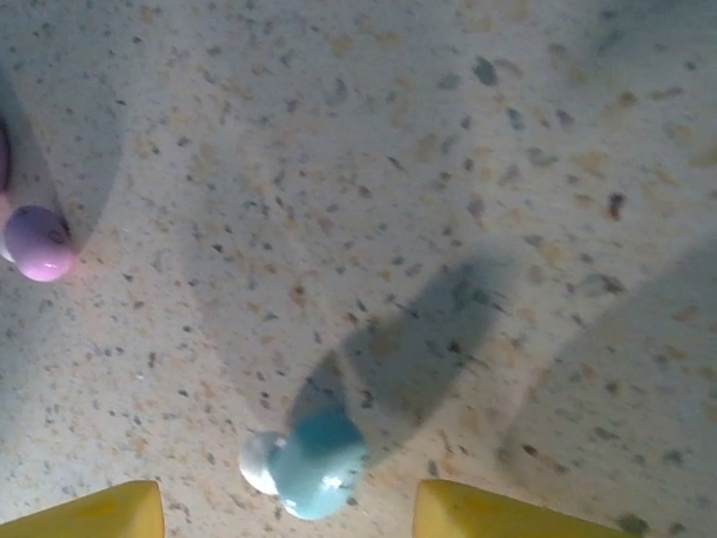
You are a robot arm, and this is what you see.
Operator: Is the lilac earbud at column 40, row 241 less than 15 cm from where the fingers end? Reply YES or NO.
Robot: YES.
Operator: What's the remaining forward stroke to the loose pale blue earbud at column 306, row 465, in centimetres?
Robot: 1.0 cm.
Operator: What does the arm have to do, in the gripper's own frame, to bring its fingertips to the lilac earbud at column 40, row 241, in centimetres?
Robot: 6.5 cm left, 2.5 cm up, 6.6 cm forward.
